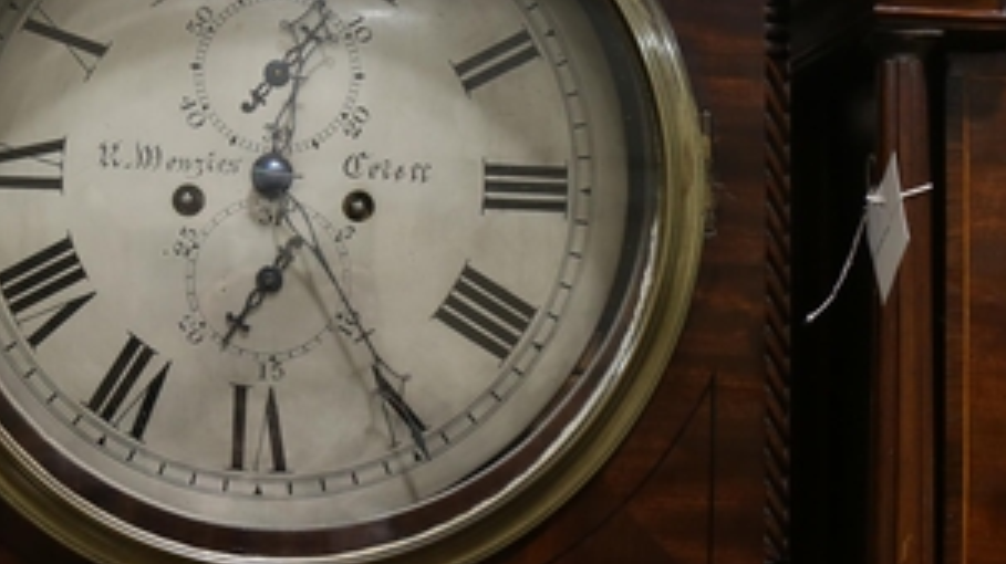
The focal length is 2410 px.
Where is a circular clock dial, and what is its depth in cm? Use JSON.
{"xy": [293, 194], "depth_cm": 101.3}
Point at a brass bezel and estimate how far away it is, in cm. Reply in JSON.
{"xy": [582, 419], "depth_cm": 99.6}
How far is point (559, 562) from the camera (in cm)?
100.0
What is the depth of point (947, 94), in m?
1.028
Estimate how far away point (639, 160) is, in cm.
101.1
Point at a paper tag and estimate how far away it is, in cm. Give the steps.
Pixel: (888, 230)
Endpoints: (884, 300), (894, 154)
Size in the image = √((894 − 884)² + (300 − 154)²) = 146 px
Actual size ≈ 6.2 cm
Depth = focal length × actual size / size in the image = 2410 × 6.2 / 146 = 102.3 cm
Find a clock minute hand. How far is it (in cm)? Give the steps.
Pixel: (363, 336)
Endpoints: (287, 197), (426, 456)
Size in the image = √((426 − 287)² + (456 − 197)²) = 294 px
Actual size ≈ 12.3 cm
Depth = focal length × actual size / size in the image = 2410 × 12.3 / 294 = 100.8 cm
